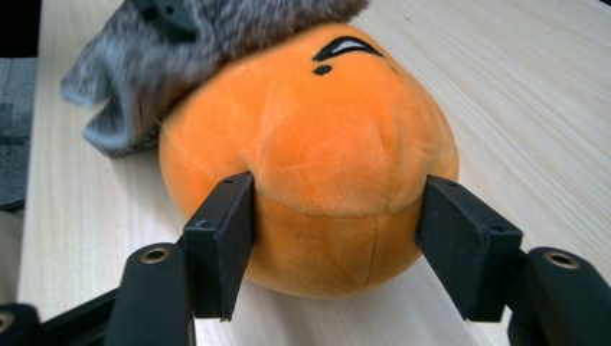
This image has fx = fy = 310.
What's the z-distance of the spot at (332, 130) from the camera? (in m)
The spot at (332, 130) lies at roughly 0.087 m from the camera.
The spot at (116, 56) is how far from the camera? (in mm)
Measured from the camera, the spot at (116, 56) is 115 mm away.
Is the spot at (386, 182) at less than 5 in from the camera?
Yes.
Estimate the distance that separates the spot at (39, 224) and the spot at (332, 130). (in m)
The estimated distance from the spot at (332, 130) to the spot at (39, 224) is 0.182 m.
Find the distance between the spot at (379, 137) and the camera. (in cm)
Relative to the camera, the spot at (379, 137) sits at a depth of 8.7 cm.
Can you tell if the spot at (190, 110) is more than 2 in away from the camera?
Yes.
